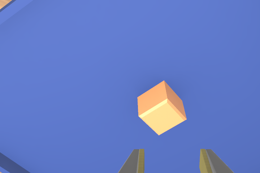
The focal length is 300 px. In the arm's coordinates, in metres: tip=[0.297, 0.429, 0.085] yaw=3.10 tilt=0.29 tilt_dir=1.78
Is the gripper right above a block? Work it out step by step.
Block: pixel (161, 108)
Going straight down, the gripper lands at: (164, 113)
Offset right in the picture ≈ -0.002 m
Offset up in the picture ≈ 0.004 m
Picture right, in the arm's axes = (cos(yaw), sin(yaw)) = (cos(3.10), sin(3.10)) = (-0.999, 0.042)
Picture up, in the arm's axes = (-sin(yaw), cos(yaw)) = (-0.042, -0.999)
Move = offset right × picture right + offset up × picture up = -0.002 × (-0.999, 0.042) + 0.004 × (-0.042, -0.999) = (0.002, -0.004) m
New position = tip + move = (0.297, 0.429) + (0.002, -0.004) = (0.299, 0.425) m
Length of the move = √(0.002² + (-0.004)²) = 0.004 m
Lined up (within 0.02 m)? 0.004 < 0.02, so yes
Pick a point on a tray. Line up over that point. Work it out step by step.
Tray: pixel (137, 47)
Going straight down, the gripper lands at: (164, 113)
Offset right in the picture ≈ -0.015 m
Offset up in the picture ≈ 0.033 m
Picture right, in the arm's axes = (cos(yaw), sin(yaw)) = (cos(3.10), sin(3.10)) = (-0.999, 0.042)
Picture up, in the arm's axes = (-sin(yaw), cos(yaw)) = (-0.042, -0.999)
Move = offset right × picture right + offset up × picture up = -0.015 × (-0.999, 0.042) + 0.033 × (-0.042, -0.999) = (0.014, -0.034) m
New position = tip + move = (0.297, 0.429) + (0.014, -0.034) = (0.311, 0.395) m
Length of the move = √(0.014² + (-0.034)²) = 0.037 m
Lined up already (within 0.02 m)? 0.037 ≥ 0.02, so no
